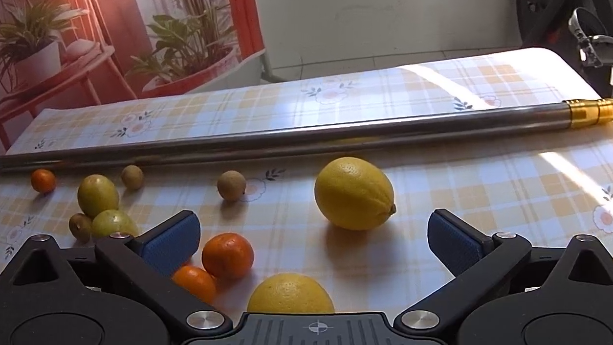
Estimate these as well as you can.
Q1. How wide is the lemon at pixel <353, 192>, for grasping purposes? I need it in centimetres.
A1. 5.3 cm.

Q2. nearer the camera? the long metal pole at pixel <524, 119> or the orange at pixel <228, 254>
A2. The orange.

